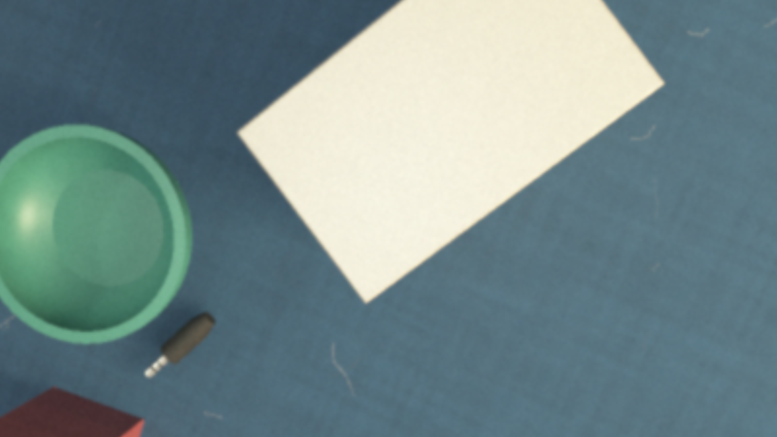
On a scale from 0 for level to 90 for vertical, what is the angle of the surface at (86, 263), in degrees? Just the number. 0
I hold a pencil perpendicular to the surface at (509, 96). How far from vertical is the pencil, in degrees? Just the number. 0
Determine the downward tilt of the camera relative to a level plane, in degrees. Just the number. 80
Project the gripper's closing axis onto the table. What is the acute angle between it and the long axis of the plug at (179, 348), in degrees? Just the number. 45
